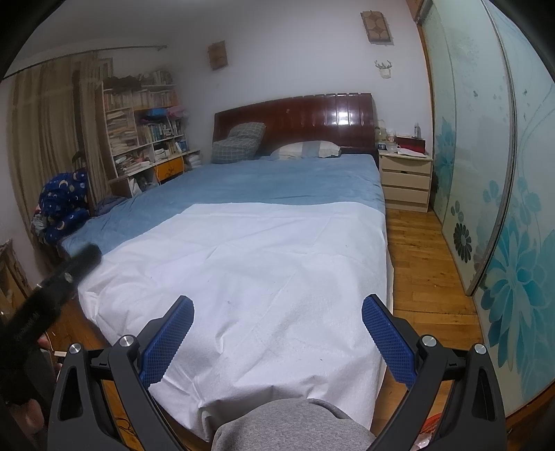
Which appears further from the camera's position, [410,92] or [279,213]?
[410,92]

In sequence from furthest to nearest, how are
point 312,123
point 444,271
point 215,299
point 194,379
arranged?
point 312,123
point 444,271
point 215,299
point 194,379

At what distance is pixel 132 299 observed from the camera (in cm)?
28.7

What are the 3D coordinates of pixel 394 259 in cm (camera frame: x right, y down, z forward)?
(70.3, 16.1, 116.0)

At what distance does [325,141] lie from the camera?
72.96 inches

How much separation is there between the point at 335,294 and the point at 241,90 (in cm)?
253.8

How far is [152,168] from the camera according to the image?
2.055 m

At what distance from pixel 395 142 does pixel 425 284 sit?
1.403 metres

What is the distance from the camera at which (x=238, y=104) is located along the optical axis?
213.3cm

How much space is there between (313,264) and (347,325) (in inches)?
5.44

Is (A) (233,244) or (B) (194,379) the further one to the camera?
(A) (233,244)

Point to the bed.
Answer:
[278,180]

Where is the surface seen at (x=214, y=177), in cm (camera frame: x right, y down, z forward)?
(-48.2, -41.2, 147.4)

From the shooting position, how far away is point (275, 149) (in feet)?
6.918

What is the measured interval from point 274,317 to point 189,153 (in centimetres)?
279.0

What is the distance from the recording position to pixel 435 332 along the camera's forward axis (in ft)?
2.236

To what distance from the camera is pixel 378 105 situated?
155.0cm

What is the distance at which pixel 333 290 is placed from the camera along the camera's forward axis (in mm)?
289
